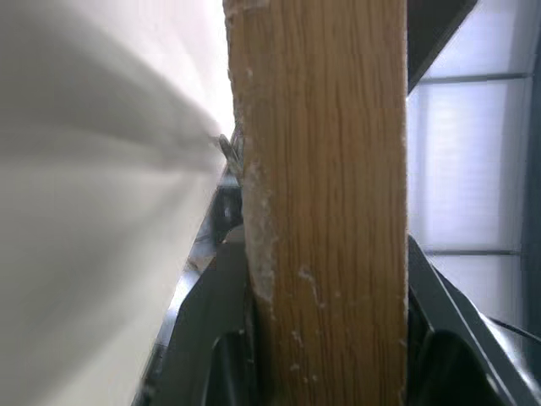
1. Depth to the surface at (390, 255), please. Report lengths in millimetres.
58 millimetres
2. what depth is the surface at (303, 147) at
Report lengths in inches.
2.3 inches
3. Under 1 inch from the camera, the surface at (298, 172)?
Nope
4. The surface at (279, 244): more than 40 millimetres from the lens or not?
Yep
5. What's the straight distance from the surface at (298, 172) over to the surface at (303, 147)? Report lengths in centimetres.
0.4 centimetres
